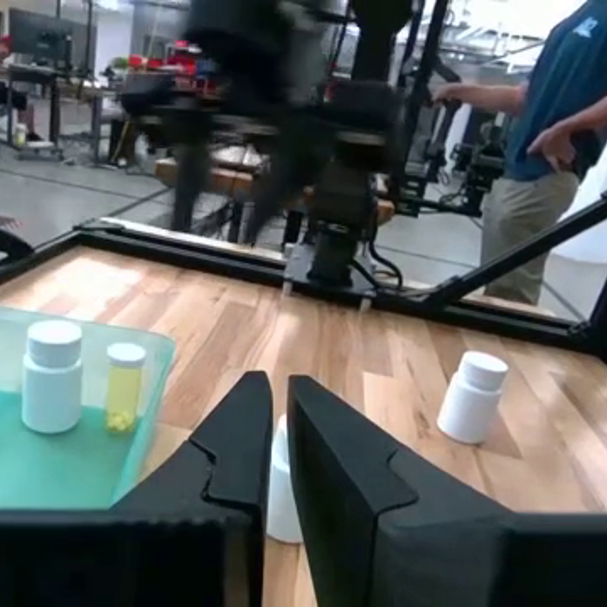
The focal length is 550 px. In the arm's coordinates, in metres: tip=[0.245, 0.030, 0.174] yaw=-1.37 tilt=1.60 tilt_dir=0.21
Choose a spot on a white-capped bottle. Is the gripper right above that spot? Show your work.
White-capped bottle: pixel (54, 336)
Where the gripper would land: below the image
Error right in the image ≈ -0.119 m
Error up in the image ≈ 0.247 m
Image right, in the arm's axes = (cos(yaw), sin(yaw)) = (cos(-1.37), sin(-1.37)) = (0.199, -0.980)
Image up, in the arm's axes = (-sin(yaw), cos(yaw)) = (0.980, 0.199)
Move = error right × image right + error up × image up = -0.119 × (0.199, -0.980) + 0.247 × (0.980, 0.199) = (0.218, 0.166) m
Goal = tip + move = (0.245, 0.030) + (0.218, 0.166) = (0.463, 0.196) m
Distance to move = √(0.218² + 0.166²) = 0.274 m
Lined up (within 0.02 m)? 0.274 ≥ 0.02, so no
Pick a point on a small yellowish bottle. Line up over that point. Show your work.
Small yellowish bottle: pixel (125, 353)
Where the gripper would land: below the image
Error right in the image ≈ -0.072 m
Error up in the image ≈ 0.254 m
Image right, in the arm's axes = (cos(yaw), sin(yaw)) = (cos(-1.37), sin(-1.37)) = (0.199, -0.980)
Image up, in the arm's axes = (-sin(yaw), cos(yaw)) = (0.980, 0.199)
Move = error right × image right + error up × image up = -0.072 × (0.199, -0.980) + 0.254 × (0.980, 0.199) = (0.235, 0.121) m
Goal = tip + move = (0.245, 0.030) + (0.235, 0.121) = (0.480, 0.151) m
Distance to move = √(0.235² + 0.121²) = 0.264 m
Lined up before the move (within 0.02 m)? 0.264 ≥ 0.02, so no
